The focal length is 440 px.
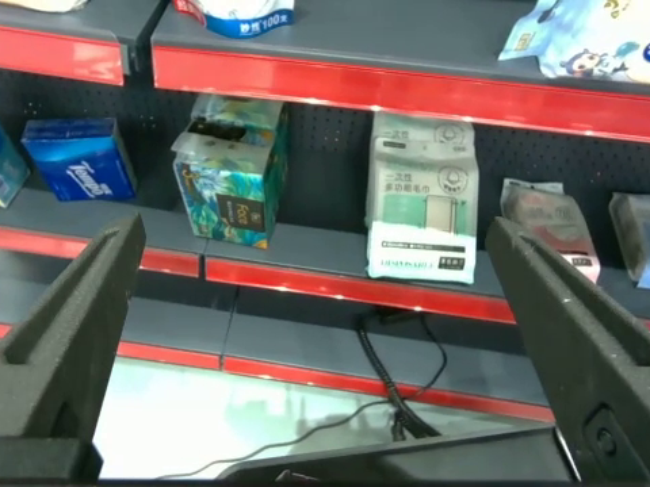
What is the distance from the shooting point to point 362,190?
2.835 ft

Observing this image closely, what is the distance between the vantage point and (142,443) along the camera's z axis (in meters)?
1.089

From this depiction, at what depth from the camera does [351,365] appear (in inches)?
41.75

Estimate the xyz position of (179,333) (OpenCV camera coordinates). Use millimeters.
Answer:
(-362, 225, 1061)

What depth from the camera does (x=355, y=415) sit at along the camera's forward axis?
3.824 feet

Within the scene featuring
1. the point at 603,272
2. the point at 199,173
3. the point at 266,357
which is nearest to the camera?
the point at 199,173

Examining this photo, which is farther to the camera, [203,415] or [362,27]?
[203,415]

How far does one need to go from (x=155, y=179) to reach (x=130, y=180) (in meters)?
0.055

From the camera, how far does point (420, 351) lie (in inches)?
43.45

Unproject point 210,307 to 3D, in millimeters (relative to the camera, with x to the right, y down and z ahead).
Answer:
(-292, 165, 1097)

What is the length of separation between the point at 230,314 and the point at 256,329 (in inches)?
3.01

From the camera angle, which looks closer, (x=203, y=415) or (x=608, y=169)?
(x=608, y=169)

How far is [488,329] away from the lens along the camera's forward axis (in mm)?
1145

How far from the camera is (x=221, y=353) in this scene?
1.043 meters

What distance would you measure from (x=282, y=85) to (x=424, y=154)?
410 mm

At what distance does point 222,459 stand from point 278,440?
14.7 cm

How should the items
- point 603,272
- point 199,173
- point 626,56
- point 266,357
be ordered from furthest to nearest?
point 266,357, point 603,272, point 199,173, point 626,56

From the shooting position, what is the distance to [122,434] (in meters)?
1.092

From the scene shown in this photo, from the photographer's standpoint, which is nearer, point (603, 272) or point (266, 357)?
point (603, 272)

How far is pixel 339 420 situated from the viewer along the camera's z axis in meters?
1.161

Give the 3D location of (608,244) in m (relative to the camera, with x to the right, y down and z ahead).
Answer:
(0.509, 0.002, 0.845)

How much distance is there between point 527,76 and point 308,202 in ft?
1.558

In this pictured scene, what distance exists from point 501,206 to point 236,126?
1.690 feet
